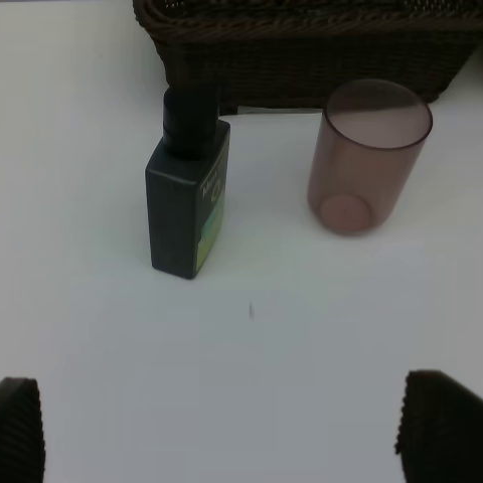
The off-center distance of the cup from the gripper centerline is 9.9 cm to the right.
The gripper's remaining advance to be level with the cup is 26.8 cm.
